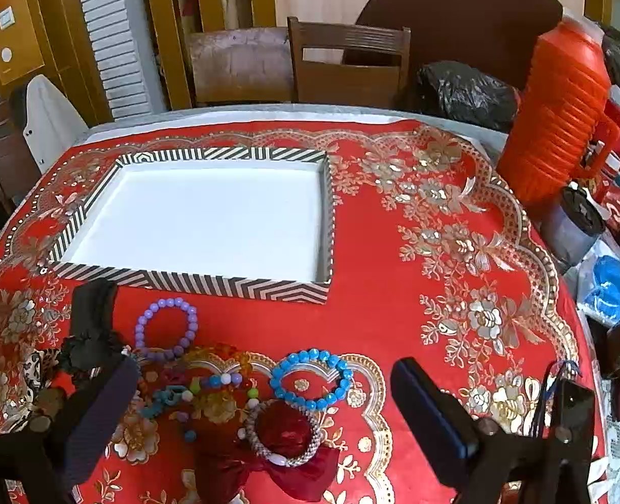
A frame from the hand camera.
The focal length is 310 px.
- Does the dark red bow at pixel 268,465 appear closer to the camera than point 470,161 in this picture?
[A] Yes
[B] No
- [A] Yes
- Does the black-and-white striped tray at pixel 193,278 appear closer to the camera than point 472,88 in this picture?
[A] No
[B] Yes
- [B] Yes
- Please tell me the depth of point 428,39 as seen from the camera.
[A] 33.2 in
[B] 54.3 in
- [A] 33.2 in
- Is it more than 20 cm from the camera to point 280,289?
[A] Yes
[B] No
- [A] Yes
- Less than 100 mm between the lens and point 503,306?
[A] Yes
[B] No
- [B] No
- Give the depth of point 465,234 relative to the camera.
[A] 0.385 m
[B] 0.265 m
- [A] 0.385 m
